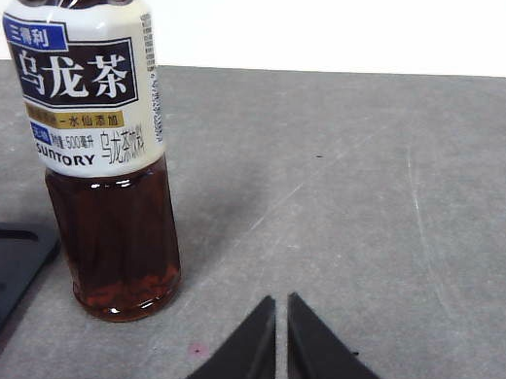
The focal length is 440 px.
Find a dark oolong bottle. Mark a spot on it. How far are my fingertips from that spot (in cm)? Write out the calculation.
Where the fingertips would meet: pixel (282, 309), depth ≈ 12.3 cm
Dark oolong bottle: pixel (78, 28), depth ≈ 17.3 cm
Ahead = object depth - fingertip depth = 17.3 - 12.3 = 5.0 cm
Right of the fingertips ≈ -8.0 cm
Down from the fingertips ≈ -9.9 cm
Distance = √(ahead² + right² + down²) = √(5.0² + (-8.0)² + (-9.9)²) = 13.7 cm
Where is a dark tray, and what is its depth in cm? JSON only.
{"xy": [9, 252], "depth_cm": 30.1}
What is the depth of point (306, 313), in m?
0.107
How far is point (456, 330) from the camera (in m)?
0.267
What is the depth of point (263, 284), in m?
0.293
